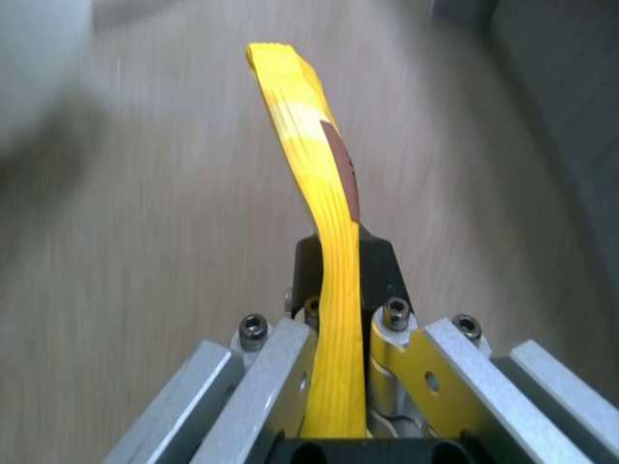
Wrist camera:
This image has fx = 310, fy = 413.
The depth at the point at <346, 263> is 11.0cm.
